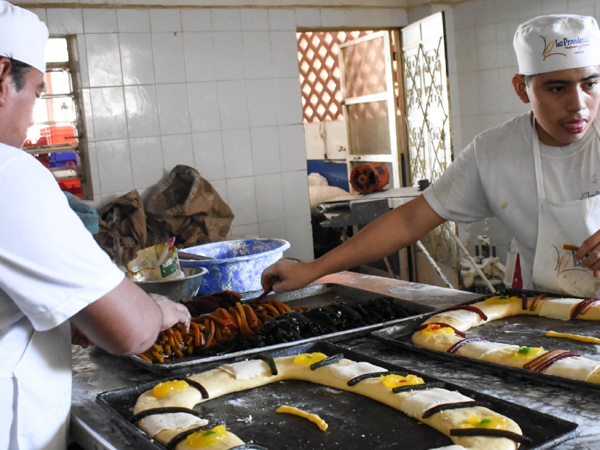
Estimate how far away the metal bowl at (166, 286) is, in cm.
243.8
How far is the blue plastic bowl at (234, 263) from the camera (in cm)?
276.8
